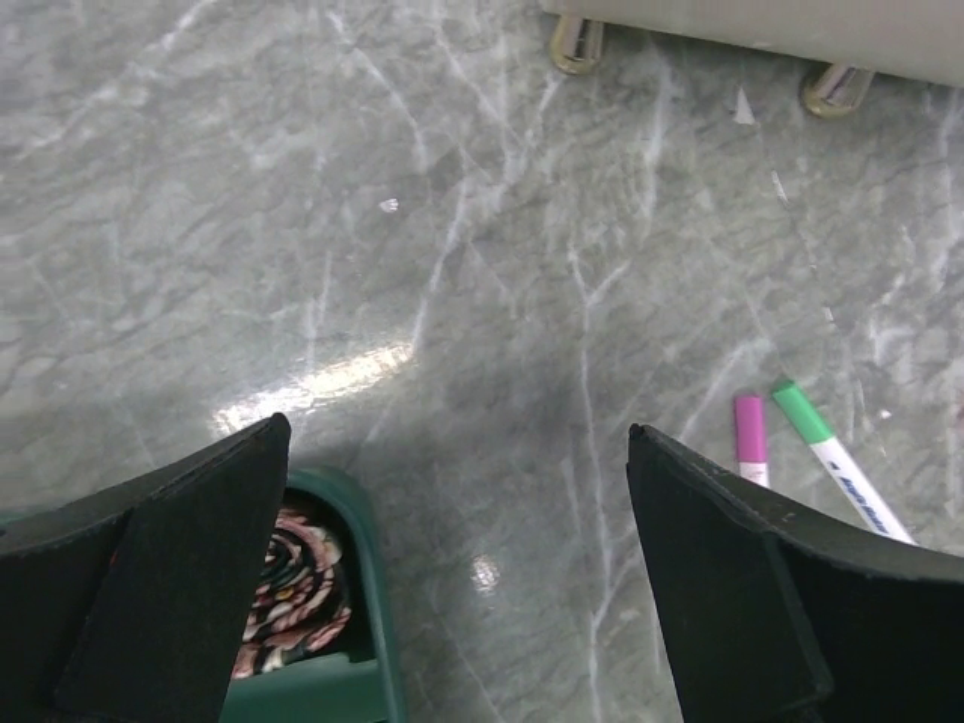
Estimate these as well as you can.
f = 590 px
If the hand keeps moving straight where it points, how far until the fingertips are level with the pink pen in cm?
6.9 centimeters.
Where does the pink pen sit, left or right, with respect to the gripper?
Right.
